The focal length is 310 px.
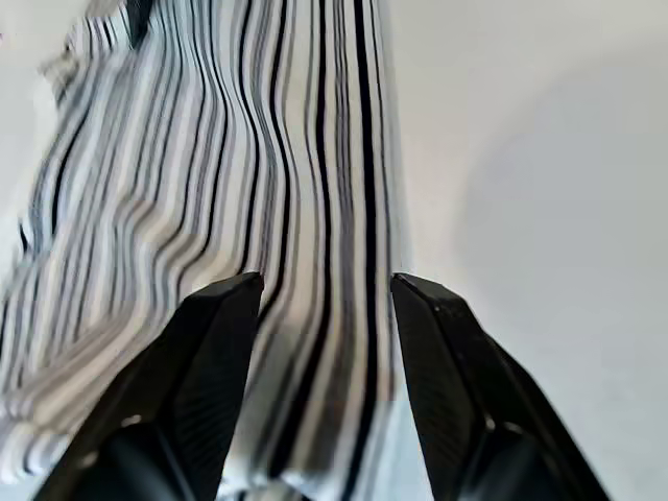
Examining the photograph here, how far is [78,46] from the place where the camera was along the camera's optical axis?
0.814 ft

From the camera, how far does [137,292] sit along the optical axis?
0.492 ft

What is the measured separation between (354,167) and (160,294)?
0.104 m

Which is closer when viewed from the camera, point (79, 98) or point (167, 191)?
point (167, 191)

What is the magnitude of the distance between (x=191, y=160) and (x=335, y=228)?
9.5 cm

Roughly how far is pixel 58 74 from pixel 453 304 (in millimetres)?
349

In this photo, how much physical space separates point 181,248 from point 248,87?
90 millimetres

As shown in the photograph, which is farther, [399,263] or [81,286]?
[81,286]

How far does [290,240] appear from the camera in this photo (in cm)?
12.9

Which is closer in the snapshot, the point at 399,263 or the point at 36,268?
the point at 399,263

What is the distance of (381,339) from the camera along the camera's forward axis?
10.4cm

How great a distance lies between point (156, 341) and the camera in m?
0.063

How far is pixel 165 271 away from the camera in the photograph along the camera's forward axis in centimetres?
14.7

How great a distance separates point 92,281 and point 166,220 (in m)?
0.052

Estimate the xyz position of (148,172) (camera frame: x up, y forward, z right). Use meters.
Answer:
(0.053, 0.175, -0.105)

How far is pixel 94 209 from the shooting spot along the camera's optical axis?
0.595 ft

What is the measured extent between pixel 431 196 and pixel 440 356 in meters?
0.077

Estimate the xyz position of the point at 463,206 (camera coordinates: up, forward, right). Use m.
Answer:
(0.023, 0.118, 0.047)

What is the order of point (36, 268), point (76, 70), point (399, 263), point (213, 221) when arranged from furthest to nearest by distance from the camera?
1. point (76, 70)
2. point (36, 268)
3. point (213, 221)
4. point (399, 263)

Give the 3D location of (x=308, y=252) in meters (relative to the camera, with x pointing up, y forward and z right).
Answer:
(0.006, 0.125, -0.012)

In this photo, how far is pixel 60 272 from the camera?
0.178m

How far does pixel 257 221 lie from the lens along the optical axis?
0.138 m

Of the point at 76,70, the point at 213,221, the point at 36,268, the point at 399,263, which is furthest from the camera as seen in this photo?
the point at 76,70
